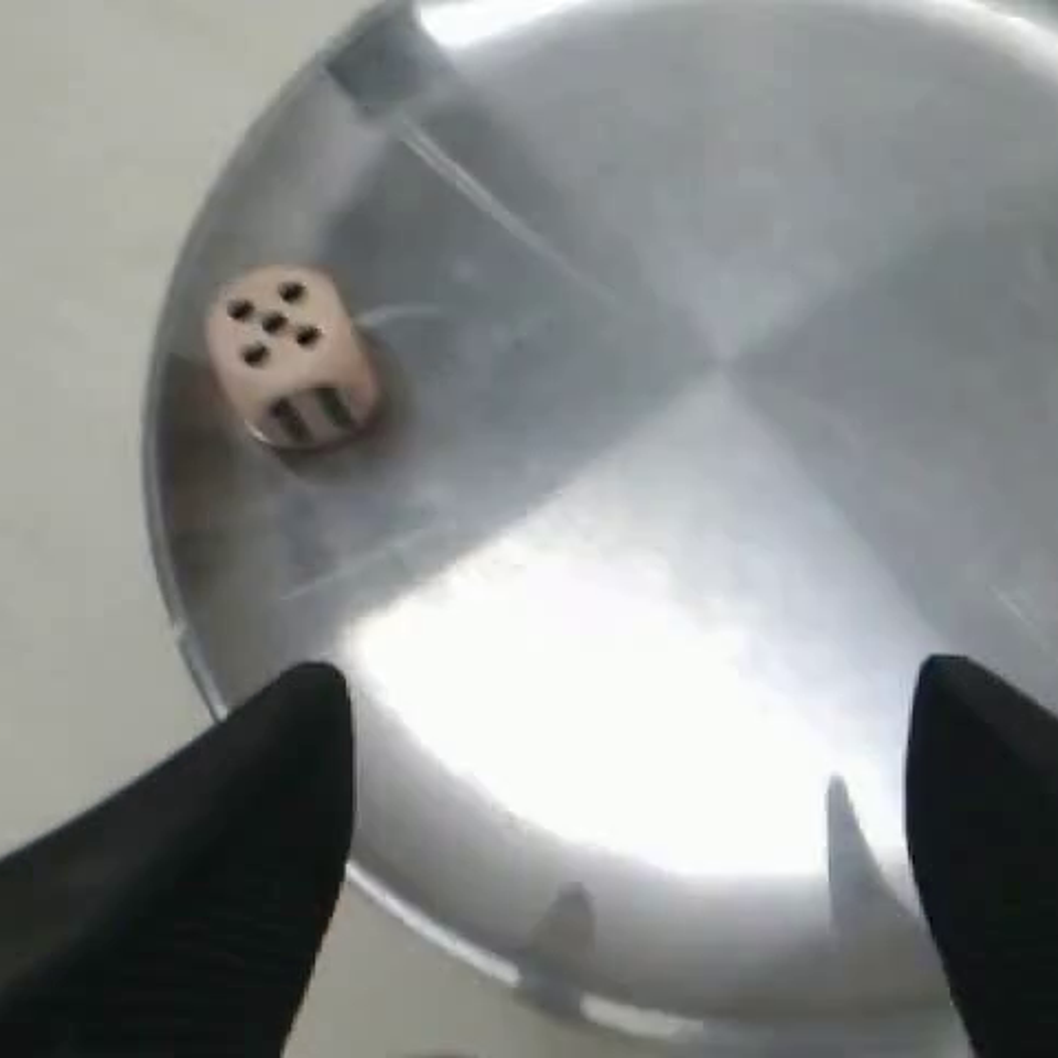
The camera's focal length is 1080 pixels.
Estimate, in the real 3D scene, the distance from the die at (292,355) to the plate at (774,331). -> Roughly 0.107 m.
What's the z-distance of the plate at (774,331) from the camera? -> Roughly 0.247 m.
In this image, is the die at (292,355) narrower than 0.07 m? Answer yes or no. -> Yes.
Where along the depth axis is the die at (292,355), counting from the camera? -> Roughly 0.232 m.
